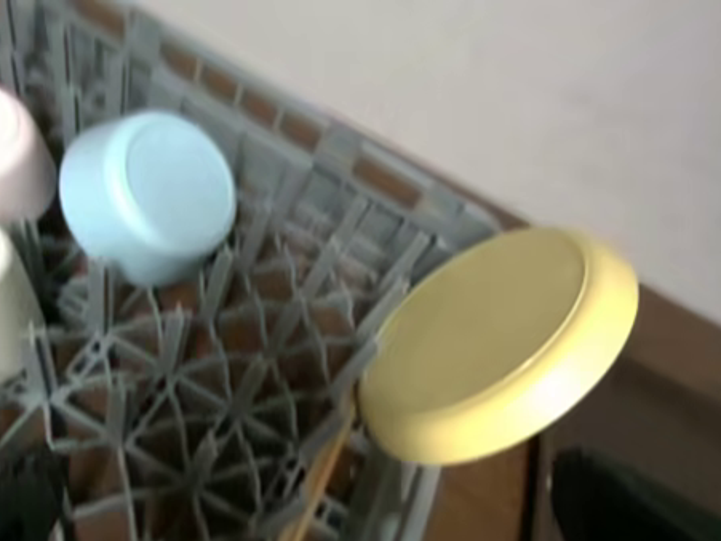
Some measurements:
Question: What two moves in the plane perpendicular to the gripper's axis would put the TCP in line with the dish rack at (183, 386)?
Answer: 0.080 m left / 0.140 m down

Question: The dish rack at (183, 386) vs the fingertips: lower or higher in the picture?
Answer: higher

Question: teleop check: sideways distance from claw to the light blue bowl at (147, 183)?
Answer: 0.096 m left

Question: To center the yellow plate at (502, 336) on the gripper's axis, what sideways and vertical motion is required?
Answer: 0.107 m right / 0.073 m down

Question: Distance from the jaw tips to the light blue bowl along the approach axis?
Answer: 0.249 m

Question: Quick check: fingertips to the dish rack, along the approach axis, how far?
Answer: 0.214 m

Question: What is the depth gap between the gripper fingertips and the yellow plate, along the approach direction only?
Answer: 0.167 m

